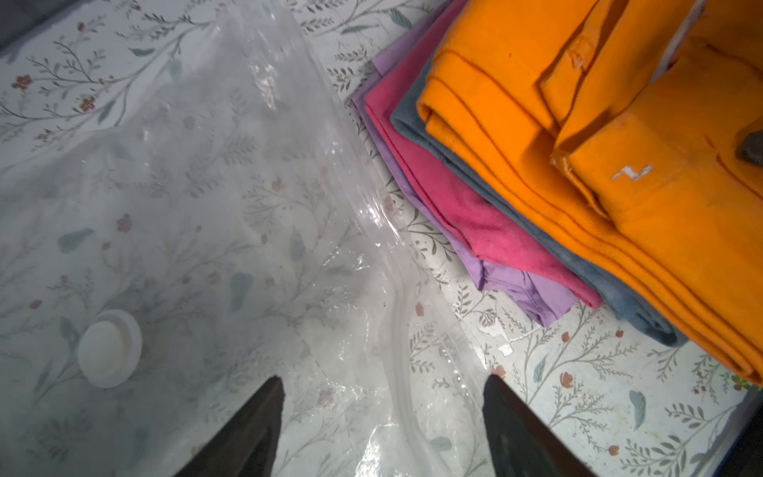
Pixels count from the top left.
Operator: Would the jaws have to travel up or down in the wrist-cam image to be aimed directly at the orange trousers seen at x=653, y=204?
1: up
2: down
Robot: 1
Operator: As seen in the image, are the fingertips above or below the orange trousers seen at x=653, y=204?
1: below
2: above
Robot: 1
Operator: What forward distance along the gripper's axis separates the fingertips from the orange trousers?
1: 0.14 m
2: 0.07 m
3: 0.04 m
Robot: 2
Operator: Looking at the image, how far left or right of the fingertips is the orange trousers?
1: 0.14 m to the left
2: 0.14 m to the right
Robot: 2
